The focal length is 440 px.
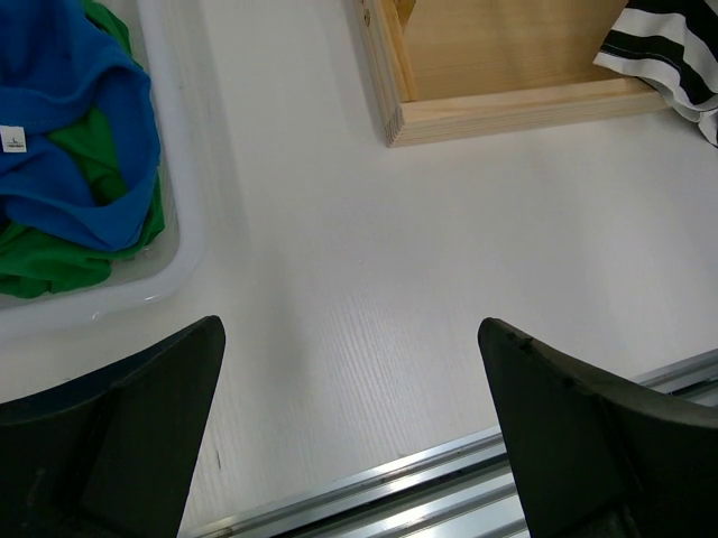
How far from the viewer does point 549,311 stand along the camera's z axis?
0.392 m

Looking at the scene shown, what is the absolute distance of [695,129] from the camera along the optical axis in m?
0.456

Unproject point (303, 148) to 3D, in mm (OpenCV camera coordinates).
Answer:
(-49, -106, 371)

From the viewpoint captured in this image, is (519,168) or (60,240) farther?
(519,168)

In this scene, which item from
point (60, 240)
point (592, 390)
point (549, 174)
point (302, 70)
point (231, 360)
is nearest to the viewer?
point (592, 390)

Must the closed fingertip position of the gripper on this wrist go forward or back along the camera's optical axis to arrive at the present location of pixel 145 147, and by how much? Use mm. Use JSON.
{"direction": "forward", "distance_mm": 115}

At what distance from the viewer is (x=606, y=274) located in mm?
410

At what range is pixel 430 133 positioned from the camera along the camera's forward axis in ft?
1.219

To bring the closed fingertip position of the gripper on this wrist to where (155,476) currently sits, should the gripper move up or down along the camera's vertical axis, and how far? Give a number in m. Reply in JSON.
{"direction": "down", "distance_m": 0.027}

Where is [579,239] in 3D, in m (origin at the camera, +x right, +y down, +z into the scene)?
(0.206, -0.032, 0.410)

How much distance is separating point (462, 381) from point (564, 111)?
258mm

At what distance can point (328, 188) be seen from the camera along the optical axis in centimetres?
37.0

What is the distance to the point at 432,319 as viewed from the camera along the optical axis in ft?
1.214

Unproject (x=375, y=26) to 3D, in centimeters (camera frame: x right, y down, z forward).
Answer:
(1.2, -20.3, 35.6)

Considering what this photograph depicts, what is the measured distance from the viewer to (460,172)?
0.396 m

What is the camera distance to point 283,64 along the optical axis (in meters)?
0.379

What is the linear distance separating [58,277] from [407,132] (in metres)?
0.269

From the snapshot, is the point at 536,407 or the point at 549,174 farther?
the point at 549,174

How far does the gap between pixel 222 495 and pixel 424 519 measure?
15.8 centimetres

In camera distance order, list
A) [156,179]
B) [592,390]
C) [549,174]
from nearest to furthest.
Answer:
[592,390]
[156,179]
[549,174]

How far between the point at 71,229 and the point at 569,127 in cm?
42.9

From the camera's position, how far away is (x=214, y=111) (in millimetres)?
362

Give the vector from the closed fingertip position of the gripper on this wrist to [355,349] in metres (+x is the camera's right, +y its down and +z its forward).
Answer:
(-0.003, 0.042, 0.205)

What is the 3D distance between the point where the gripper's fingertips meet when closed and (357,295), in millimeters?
212

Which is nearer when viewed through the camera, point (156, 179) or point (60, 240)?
point (60, 240)

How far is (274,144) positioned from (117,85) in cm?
12.8

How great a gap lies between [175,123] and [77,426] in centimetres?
22.1
